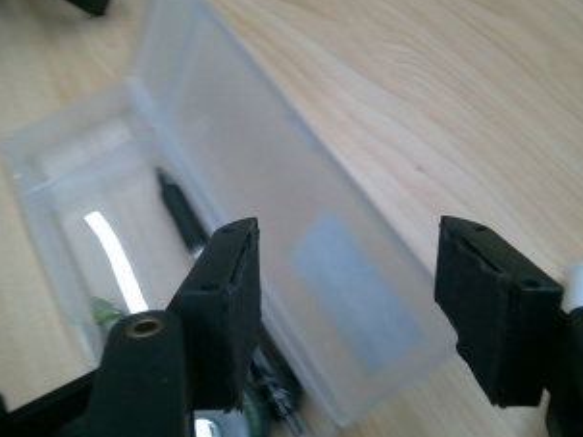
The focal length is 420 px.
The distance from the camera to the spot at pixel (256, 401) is 16.9 centimetres.
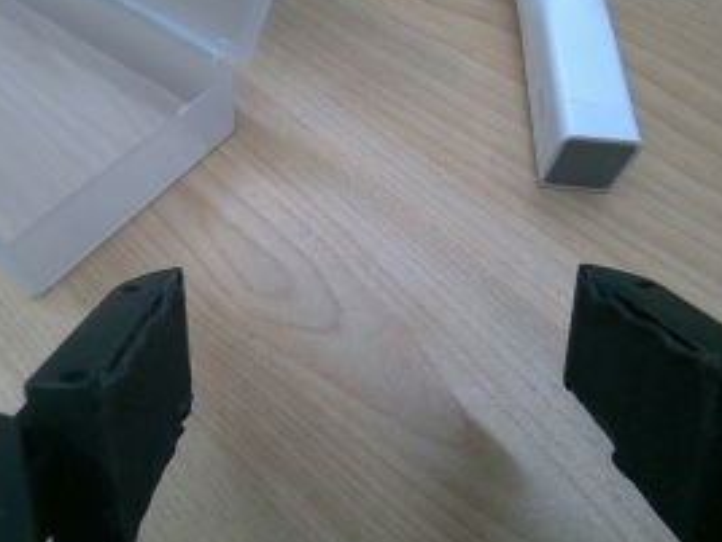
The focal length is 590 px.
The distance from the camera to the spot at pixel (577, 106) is 14.4 centimetres.
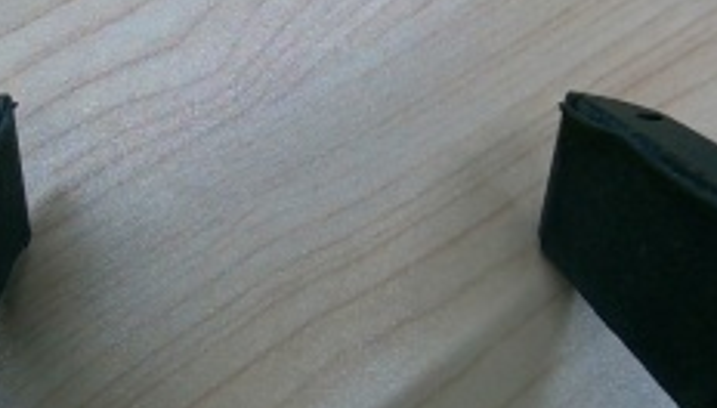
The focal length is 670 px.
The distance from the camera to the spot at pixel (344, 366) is 9.7 centimetres.
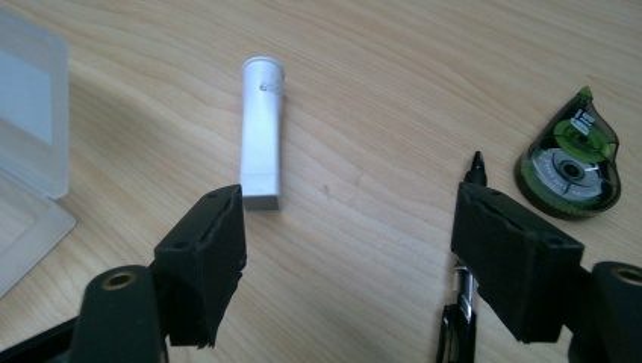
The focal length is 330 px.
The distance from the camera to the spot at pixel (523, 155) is 18.5 centimetres.
